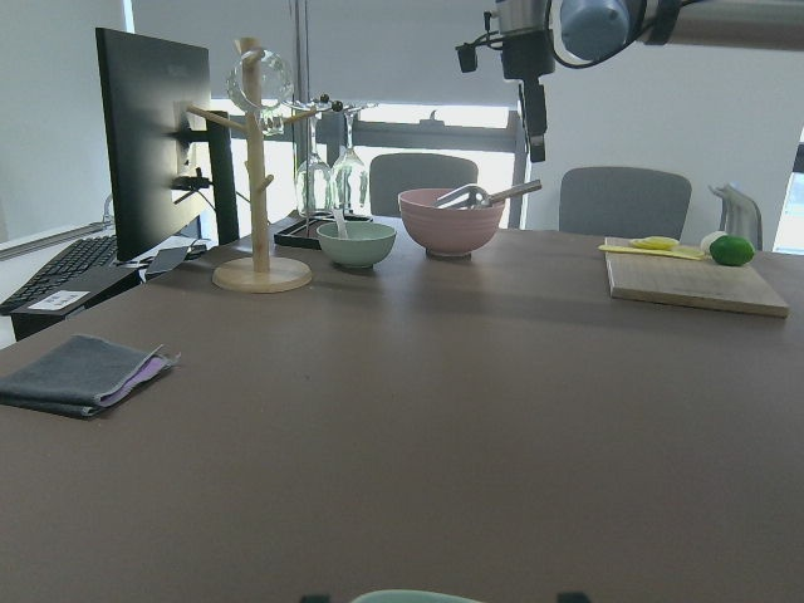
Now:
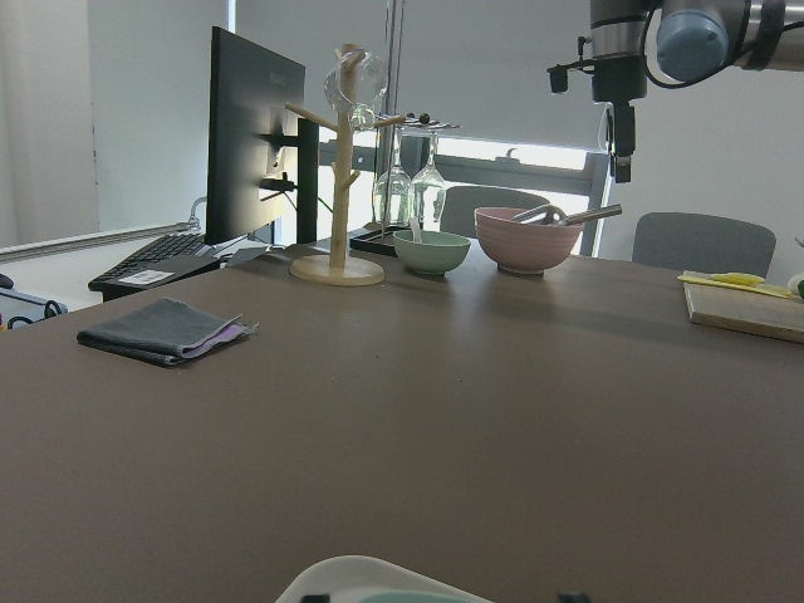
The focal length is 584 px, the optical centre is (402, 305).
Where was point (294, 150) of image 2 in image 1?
[205, 145]
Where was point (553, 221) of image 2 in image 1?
[476, 202]
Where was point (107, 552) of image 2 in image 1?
out of view
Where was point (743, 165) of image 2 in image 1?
[657, 116]
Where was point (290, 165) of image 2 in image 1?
[203, 160]
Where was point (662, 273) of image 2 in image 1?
[585, 241]
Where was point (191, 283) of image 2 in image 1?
[107, 308]
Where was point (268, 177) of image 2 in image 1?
[180, 176]
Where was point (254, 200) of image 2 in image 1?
[167, 203]
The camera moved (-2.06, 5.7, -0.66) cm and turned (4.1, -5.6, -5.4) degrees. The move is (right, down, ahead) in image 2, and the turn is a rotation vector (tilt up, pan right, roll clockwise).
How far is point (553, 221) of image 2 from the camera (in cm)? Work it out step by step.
Same point in image 1: (476, 202)
Lens distortion: small
With the camera's turn undone = (476, 202) rotated by (-4.1, 5.6, 5.4) degrees = (541, 253)
Shift in y = 253 − 221 = 32 px
Pixels from centre = 253 − 305 = -52 px
Depth = (focal length × move down − pixels from centre × move ahead) ÷ shift = (584 × 5.7 − (-52) × (-0.66)) ÷ 32 = (3328.8 − 34.32) ÷ 32 = 3294.48 ÷ 32 = 103.0 cm
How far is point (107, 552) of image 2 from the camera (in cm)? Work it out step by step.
Same point in image 1: out of view, so can't triangulate
Estimated depth ≈ 31.4 cm
